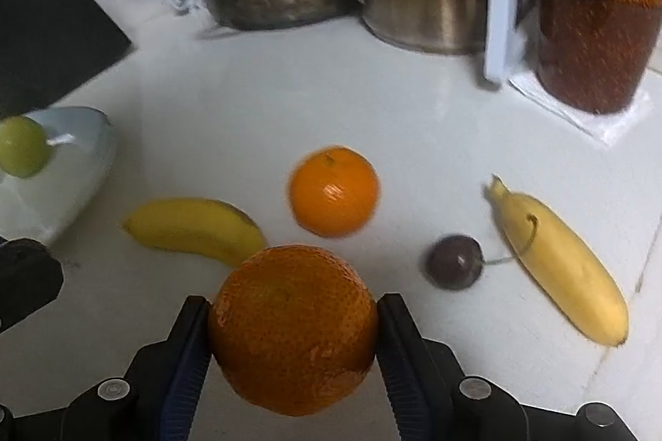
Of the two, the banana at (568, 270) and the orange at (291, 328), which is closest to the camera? orange
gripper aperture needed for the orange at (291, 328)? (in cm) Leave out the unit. 4.2
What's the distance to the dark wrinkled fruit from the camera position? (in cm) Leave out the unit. 18.3
